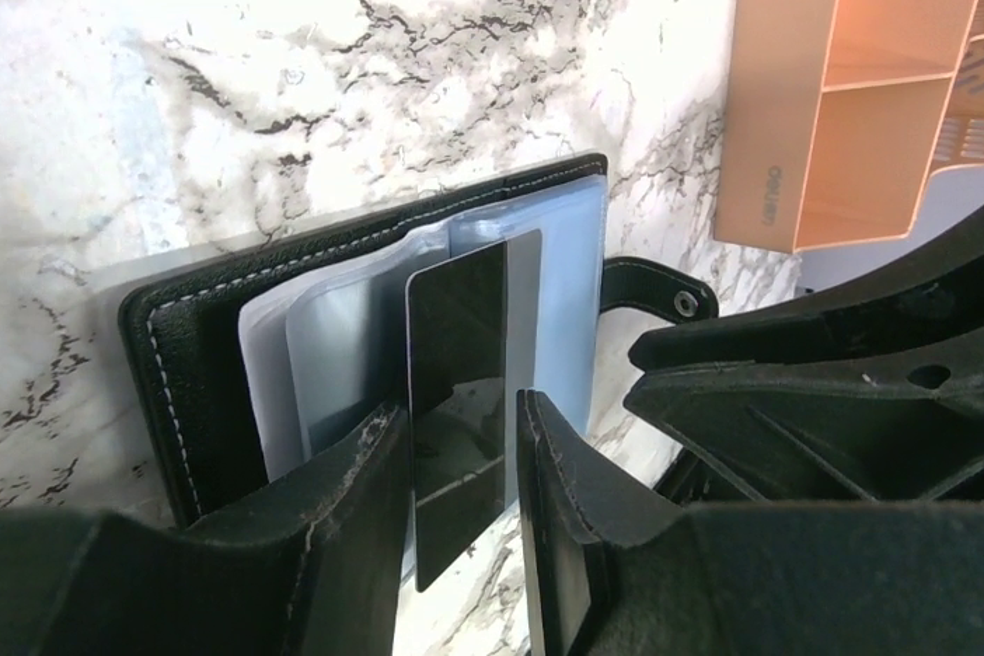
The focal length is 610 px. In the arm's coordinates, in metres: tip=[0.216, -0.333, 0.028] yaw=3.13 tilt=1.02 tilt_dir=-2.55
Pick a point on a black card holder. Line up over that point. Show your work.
Black card holder: pixel (180, 313)
Where the gripper would land: (463, 402)
Error right in the image ≈ -0.059 m
Error up in the image ≈ 0.037 m
Image right, in the arm's axes = (cos(yaw), sin(yaw)) = (cos(3.13), sin(3.13)) = (-1.000, 0.012)
Image up, in the arm's axes = (-sin(yaw), cos(yaw)) = (-0.012, -1.000)
Move = error right * image right + error up * image up = -0.059 * (-1.000, 0.012) + 0.037 * (-0.012, -1.000) = (0.059, -0.038) m
Goal = tip + move = (0.216, -0.333) + (0.059, -0.038) = (0.275, -0.371) m
Length of the move = sqrt(0.059^2 + (-0.038)^2) = 0.070 m
Lined up to begin with (within 0.02 m)? 0.070 >= 0.02, so no
